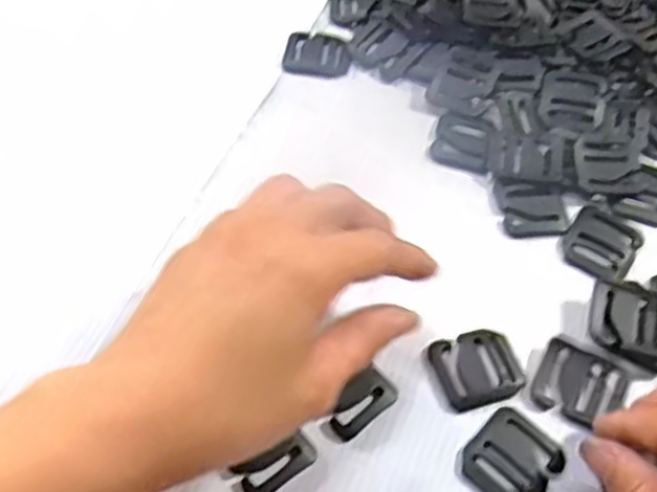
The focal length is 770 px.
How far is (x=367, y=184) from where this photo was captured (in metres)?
0.365

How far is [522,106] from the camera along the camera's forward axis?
0.397 meters

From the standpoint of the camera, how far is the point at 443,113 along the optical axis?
393mm

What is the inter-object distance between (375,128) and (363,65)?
4.3 centimetres

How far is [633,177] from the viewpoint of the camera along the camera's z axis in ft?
1.206

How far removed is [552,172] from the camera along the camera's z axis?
0.369 metres

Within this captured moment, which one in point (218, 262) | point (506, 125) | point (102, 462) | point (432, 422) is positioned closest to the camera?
point (102, 462)

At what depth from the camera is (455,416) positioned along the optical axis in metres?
0.305

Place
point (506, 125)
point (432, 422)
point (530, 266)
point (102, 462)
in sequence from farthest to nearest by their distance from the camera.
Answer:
1. point (506, 125)
2. point (530, 266)
3. point (432, 422)
4. point (102, 462)

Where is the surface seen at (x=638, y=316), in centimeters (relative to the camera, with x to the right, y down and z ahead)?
(12.8, 2.9, 32.3)

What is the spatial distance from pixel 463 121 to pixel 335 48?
0.267 feet

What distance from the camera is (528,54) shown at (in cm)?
40.6

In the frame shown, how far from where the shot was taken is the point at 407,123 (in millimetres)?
392

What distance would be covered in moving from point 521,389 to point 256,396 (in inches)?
5.15

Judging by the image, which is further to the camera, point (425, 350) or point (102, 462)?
point (425, 350)

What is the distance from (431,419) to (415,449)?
0.014m

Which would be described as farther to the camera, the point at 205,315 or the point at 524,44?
the point at 524,44

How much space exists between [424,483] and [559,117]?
19.9cm

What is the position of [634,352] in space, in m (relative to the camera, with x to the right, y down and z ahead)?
(0.123, 0.043, 0.316)

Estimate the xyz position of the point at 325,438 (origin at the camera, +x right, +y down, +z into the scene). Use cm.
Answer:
(-0.1, 7.3, 29.5)

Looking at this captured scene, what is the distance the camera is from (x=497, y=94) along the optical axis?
0.395 meters

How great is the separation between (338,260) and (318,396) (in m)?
0.044

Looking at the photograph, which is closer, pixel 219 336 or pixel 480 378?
pixel 219 336
